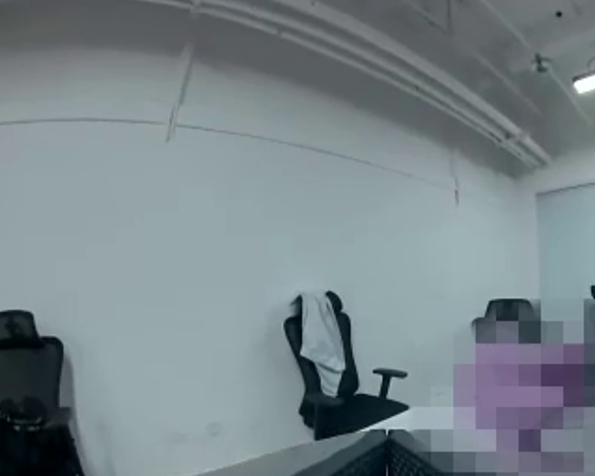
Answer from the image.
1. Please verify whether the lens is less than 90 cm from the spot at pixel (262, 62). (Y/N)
N.
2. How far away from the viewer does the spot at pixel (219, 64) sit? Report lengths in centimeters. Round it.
191 cm.
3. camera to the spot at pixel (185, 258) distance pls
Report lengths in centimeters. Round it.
165 cm.
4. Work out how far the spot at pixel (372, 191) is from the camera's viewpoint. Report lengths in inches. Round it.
85 in.
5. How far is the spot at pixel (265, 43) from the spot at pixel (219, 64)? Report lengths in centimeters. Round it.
42 cm.
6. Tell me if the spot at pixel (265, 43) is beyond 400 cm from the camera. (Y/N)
N.
